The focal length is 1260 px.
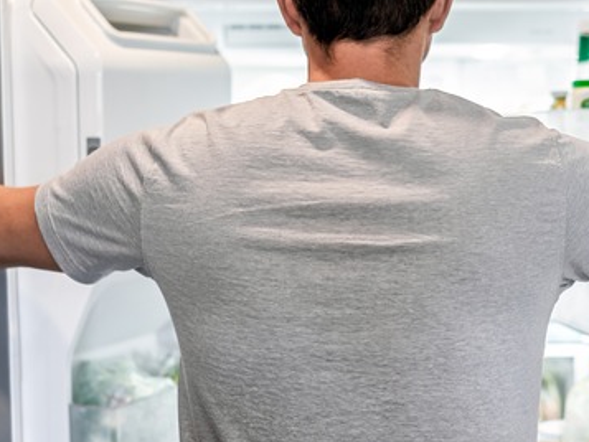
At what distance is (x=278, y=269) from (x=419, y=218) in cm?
13

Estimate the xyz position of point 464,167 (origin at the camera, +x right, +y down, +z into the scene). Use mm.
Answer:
(148, -47, 1090)

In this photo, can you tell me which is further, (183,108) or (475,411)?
(183,108)

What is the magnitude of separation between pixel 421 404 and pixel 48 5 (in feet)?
2.54

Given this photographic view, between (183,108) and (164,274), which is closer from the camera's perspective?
(164,274)

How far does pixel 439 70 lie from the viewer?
2.11m

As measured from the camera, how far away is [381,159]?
3.59ft

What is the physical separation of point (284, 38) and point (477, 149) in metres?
0.97

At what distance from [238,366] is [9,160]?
1.76 ft

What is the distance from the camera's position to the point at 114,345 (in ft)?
6.12

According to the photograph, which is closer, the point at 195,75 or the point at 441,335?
the point at 441,335

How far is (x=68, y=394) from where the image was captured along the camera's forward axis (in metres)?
1.68

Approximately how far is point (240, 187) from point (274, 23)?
925mm

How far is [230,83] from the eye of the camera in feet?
6.45

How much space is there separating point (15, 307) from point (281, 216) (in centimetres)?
58

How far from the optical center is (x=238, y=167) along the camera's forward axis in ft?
3.68

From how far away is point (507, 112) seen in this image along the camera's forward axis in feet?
6.73

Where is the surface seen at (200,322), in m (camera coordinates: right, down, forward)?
(-0.08, 0.09, 1.16)

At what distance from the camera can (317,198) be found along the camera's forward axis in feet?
3.59

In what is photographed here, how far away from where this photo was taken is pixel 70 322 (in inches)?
65.3

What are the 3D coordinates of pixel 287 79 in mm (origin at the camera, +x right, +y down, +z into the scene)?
(-11, -238, 2131)
